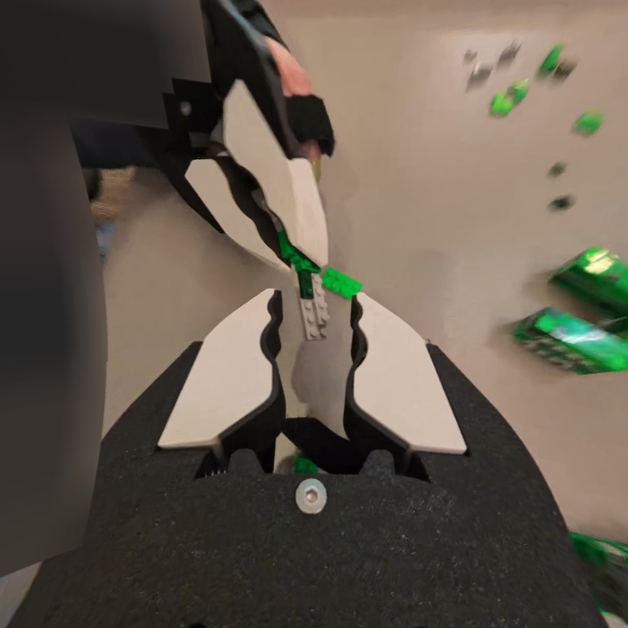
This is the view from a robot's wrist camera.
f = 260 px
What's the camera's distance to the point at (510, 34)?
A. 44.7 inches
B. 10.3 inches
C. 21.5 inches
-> B
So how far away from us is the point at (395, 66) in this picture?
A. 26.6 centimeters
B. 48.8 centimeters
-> A
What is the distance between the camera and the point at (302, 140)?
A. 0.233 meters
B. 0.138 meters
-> B
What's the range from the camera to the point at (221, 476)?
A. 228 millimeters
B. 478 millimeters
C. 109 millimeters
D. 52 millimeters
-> D
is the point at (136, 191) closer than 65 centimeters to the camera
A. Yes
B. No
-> A
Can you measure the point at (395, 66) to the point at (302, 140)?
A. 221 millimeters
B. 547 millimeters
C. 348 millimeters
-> A
